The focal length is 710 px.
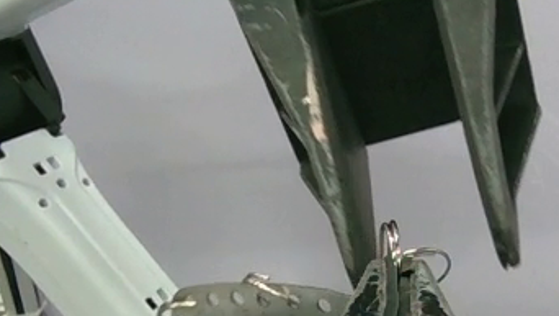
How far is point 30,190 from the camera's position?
0.441 m

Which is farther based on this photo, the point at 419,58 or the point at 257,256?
the point at 257,256

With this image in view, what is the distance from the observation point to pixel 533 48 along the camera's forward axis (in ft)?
2.202

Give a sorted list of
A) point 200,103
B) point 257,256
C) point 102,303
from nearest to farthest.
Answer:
point 102,303 → point 200,103 → point 257,256

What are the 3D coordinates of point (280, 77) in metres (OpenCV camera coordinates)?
(0.001, -0.021, 0.194)

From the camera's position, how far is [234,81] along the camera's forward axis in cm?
70.9

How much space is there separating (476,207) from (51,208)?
448 mm

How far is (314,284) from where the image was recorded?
2.556 ft

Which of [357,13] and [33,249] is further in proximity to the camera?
[33,249]

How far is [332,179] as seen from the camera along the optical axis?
182mm

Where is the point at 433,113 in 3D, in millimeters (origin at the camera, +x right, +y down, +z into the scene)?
(53, -15, 235)

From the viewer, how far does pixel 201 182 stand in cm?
75.0

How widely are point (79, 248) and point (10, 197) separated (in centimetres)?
4.7

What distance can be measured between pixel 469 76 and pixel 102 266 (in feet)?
1.056

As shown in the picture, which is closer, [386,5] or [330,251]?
[386,5]

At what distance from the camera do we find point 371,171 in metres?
0.730

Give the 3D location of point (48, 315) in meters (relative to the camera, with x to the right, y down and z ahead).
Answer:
(-0.240, 0.168, 0.797)

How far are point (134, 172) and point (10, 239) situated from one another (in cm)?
30.5

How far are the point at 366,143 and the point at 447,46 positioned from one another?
0.065m

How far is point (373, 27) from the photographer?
22.0 centimetres

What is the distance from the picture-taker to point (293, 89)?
7.55 inches

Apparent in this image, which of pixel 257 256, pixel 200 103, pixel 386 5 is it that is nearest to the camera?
pixel 386 5

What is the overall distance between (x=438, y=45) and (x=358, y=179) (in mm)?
58
